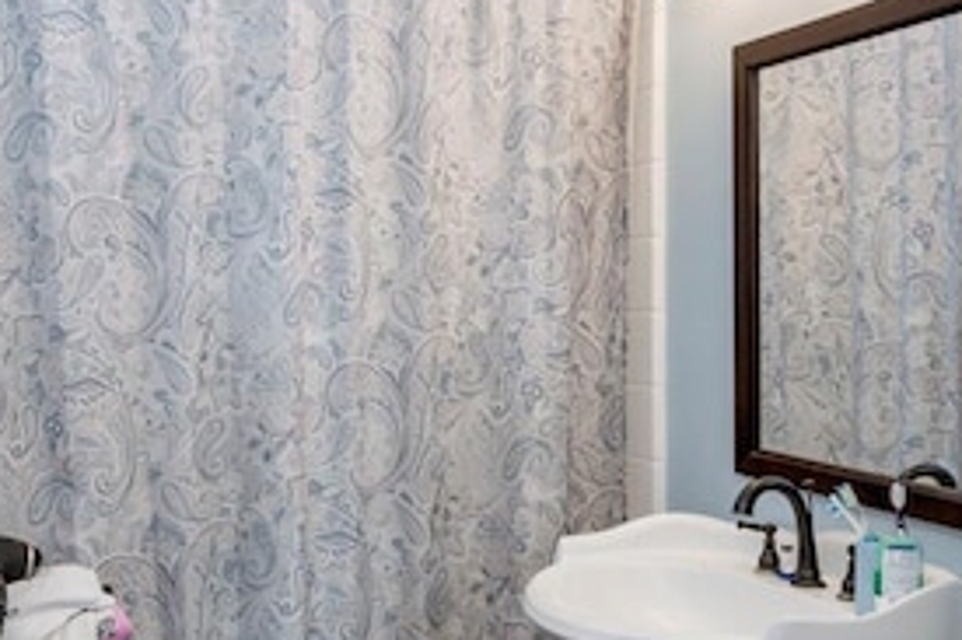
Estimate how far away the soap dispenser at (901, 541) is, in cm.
147.4
